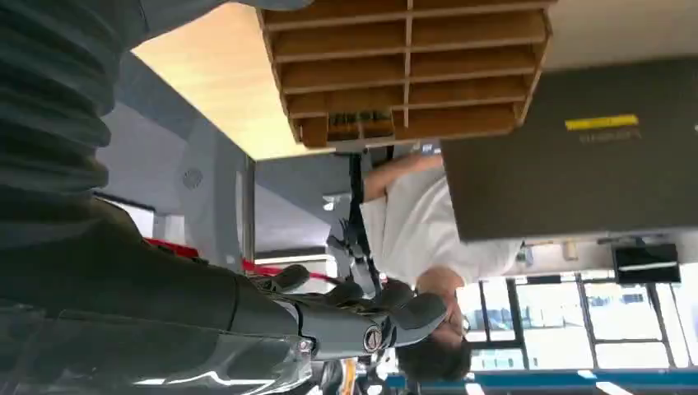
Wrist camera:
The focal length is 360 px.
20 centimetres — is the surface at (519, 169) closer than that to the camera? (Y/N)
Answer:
N
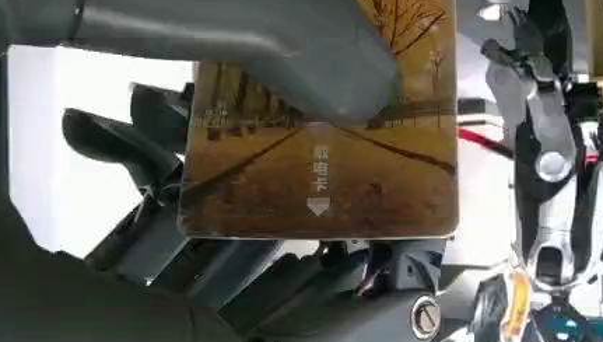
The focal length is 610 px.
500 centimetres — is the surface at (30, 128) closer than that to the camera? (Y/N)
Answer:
Y
